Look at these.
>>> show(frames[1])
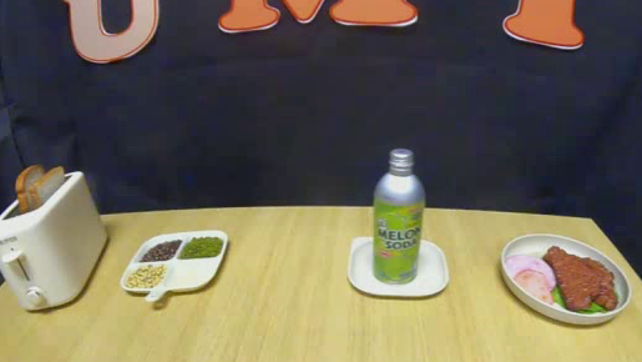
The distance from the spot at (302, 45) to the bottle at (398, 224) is 44.7 centimeters.
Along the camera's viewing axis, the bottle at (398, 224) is 48.0 centimeters out.
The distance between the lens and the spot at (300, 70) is 74.9 centimeters.
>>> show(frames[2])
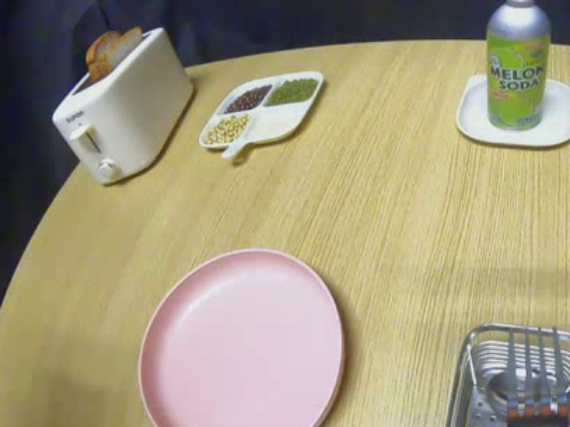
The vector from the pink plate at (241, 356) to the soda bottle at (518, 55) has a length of 39.4 centimeters.
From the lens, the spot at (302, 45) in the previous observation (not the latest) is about 72.5 centimeters away.
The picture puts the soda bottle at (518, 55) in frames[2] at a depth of 36.9 centimeters.
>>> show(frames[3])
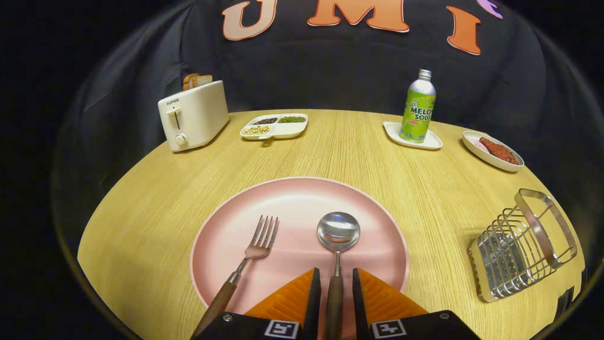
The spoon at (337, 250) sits 16.7 centimeters from the camera.
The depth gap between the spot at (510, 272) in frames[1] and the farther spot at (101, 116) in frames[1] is 36.2 centimeters.
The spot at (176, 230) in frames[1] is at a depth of 72.9 centimeters.
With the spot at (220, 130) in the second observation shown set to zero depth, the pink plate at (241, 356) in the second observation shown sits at -23.8 centimeters.
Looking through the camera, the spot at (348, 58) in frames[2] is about 69.0 centimeters away.
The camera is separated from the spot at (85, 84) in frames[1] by 82.7 centimeters.
